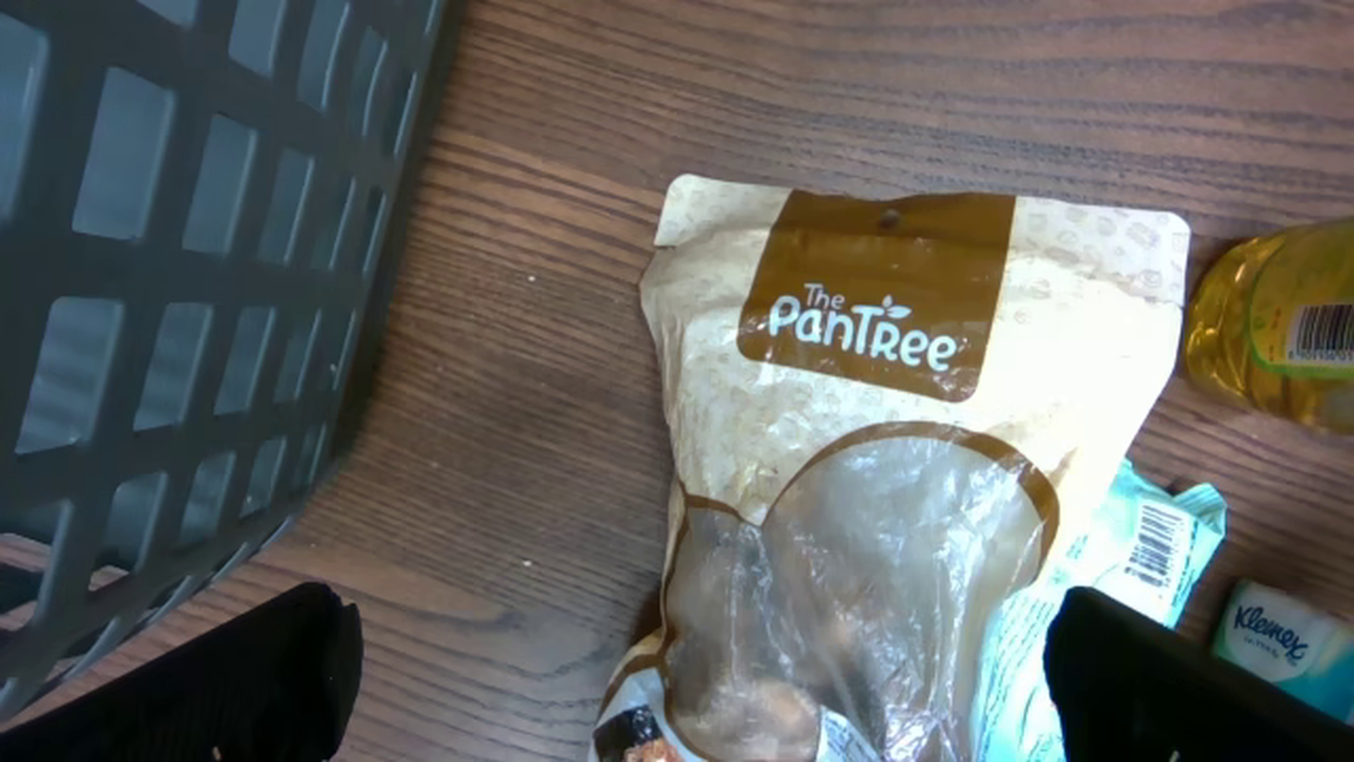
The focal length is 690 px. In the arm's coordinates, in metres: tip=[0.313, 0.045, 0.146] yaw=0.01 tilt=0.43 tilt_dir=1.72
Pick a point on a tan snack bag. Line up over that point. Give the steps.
Tan snack bag: at (915, 341)
Where the gripper would land: (701, 484)
Offset right in the picture: about 0.060 m
Offset up in the picture: about 0.043 m
Picture right, in the arm's axes = (cos(yaw), sin(yaw)) = (cos(0.01), sin(0.01)) = (1.000, 0.010)
Picture up, in the arm's axes = (-sin(yaw), cos(yaw)) = (-0.010, 1.000)
Move = offset right * picture right + offset up * picture up = 0.060 * (1.000, 0.010) + 0.043 * (-0.010, 1.000) = (0.060, 0.044) m
Target = tip + move = (0.313, 0.045) + (0.060, 0.044) = (0.373, 0.089) m
Length of the move = sqrt(0.060^2 + 0.044^2) = 0.074 m
Lined up before the move (within 0.02 m)? 0.074 >= 0.02, so no
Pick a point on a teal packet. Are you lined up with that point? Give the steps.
Teal packet: at (1139, 553)
Where the gripper would land: (701, 484)
Offset right in the picture: about 0.139 m
Offset up in the picture: about -0.022 m
Picture right, in the arm's axes = (cos(yaw), sin(yaw)) = (cos(0.01), sin(0.01)) = (1.000, 0.010)
Picture up, in the arm's axes = (-sin(yaw), cos(yaw)) = (-0.010, 1.000)
Move = offset right * picture right + offset up * picture up = 0.139 * (1.000, 0.010) + (-0.022) * (-0.010, 1.000) = (0.139, -0.021) m
Target = tip + move = (0.313, 0.045) + (0.139, -0.021) = (0.452, 0.024) m
Length of the move = sqrt(0.139^2 + (-0.021)^2) = 0.141 m
Lined up (within 0.02 m)? 0.141 >= 0.02, so no
